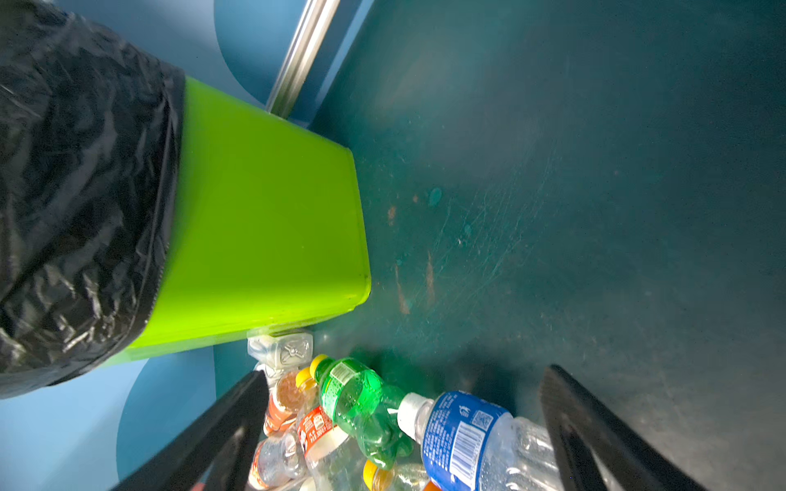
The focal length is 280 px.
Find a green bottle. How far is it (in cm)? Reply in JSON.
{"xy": [361, 403], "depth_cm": 27.8}
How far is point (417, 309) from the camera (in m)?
0.304
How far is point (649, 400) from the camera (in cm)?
16.8
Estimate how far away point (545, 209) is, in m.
0.222
